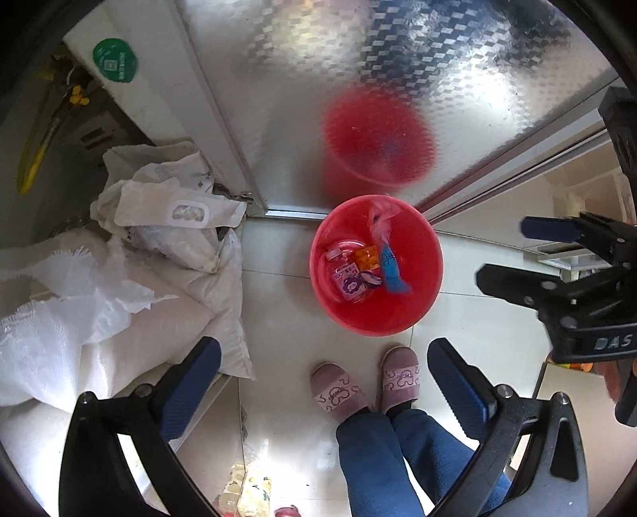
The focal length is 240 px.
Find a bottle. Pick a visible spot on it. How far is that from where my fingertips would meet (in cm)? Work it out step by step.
Where the fingertips would meet: at (321, 331), depth ~ 13.1 cm
Bottle: at (343, 270), depth ~ 44.7 cm
Ahead = object depth - fingertip depth = 44.7 - 13.1 = 31.6 cm
Right of the fingertips ~ 4.1 cm
Down from the fingertips ~ -3.0 cm
Straight-line distance = sqrt(ahead**2 + right**2 + down**2) = sqrt(31.6**2 + 4.1**2 + (-3.0)**2) = 32.0 cm
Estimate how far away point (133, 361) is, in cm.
20.0
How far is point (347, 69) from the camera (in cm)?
13.6
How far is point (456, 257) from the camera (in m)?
0.592
